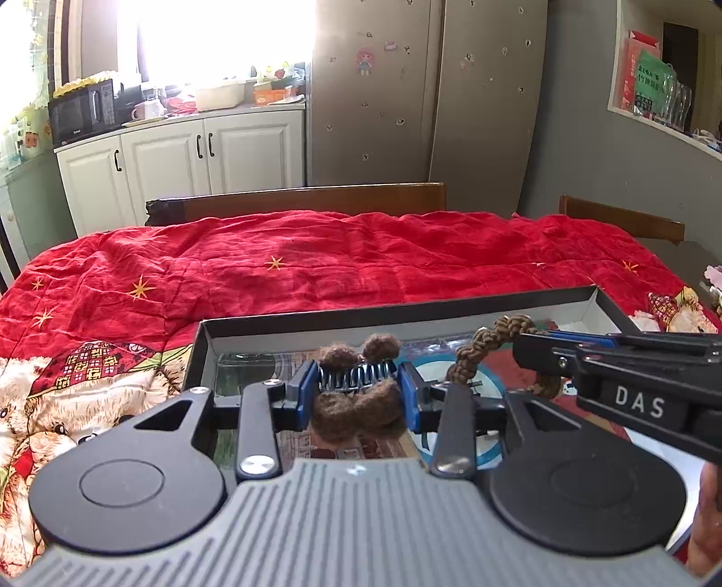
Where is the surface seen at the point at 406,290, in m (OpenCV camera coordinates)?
(0.042, 0.003, 0.289)

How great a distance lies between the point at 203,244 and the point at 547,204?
137.3cm

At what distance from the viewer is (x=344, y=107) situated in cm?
103.1

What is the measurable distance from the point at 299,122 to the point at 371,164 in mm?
453

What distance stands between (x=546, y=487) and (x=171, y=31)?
222.0cm

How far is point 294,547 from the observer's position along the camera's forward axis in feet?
0.13

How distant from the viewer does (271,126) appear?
1340 mm

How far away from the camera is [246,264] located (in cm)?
30.2

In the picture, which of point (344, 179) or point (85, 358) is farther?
point (344, 179)

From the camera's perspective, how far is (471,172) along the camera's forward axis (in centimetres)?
123.7

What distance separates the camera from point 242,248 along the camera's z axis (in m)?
0.33

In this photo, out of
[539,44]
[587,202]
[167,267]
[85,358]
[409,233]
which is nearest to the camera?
[85,358]

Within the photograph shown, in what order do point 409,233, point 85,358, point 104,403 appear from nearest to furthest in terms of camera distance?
point 104,403, point 85,358, point 409,233

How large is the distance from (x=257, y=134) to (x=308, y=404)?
4.898 ft

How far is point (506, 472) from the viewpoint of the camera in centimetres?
5.5

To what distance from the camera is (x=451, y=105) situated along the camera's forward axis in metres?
1.07

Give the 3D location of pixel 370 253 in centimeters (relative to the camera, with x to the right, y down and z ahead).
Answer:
(1.3, -3.4, 33.4)

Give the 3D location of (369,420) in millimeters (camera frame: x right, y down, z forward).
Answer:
(5, 52, 123)

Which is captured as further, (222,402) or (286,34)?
(286,34)

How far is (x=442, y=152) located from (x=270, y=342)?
1.17 meters

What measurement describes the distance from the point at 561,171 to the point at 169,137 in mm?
1713

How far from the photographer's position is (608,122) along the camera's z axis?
831 millimetres

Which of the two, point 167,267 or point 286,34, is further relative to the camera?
point 286,34
